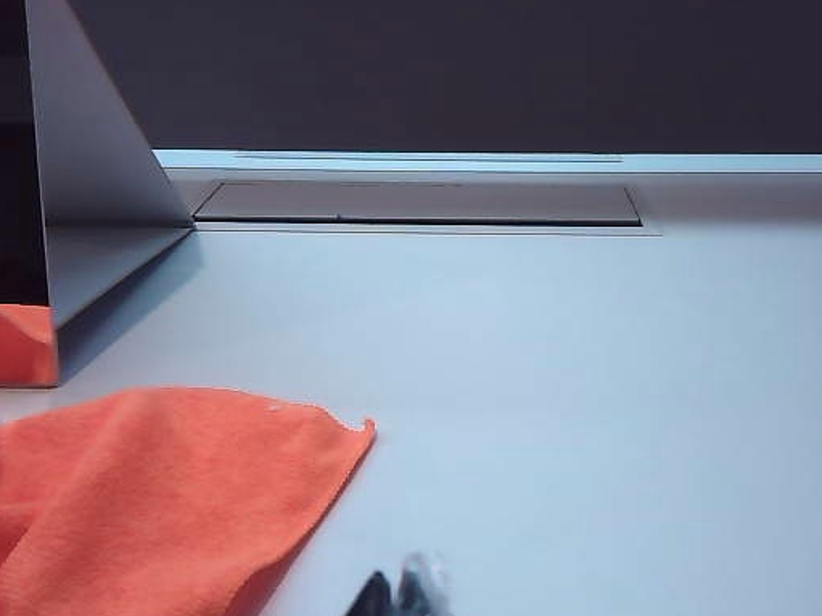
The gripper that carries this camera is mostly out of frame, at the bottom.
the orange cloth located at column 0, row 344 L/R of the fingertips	Left
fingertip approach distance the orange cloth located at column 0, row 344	25 cm
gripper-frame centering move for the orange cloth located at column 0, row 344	24 cm to the left / 14 cm down
